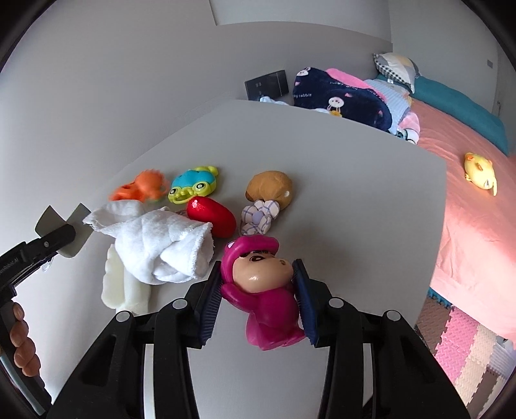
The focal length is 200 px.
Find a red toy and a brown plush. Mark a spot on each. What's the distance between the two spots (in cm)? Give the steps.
Red toy: at (201, 208), depth ≈ 15.5 cm
Brown plush: at (271, 185), depth ≈ 17.8 cm
Gap in the image plane ≈ 6.1 cm
Depth gap = 17.8 - 15.5 = 2.3 cm
Total distance = √(gap in the image plane² + depth gap²) = √(6.1² + 2.3²) = 6.5 cm
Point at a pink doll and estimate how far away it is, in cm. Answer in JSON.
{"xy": [257, 278], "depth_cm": 9.1}
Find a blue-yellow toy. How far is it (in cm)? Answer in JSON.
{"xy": [199, 180], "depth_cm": 20.5}
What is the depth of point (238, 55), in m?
0.380
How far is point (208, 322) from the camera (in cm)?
7.6
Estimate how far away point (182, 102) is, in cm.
36.2
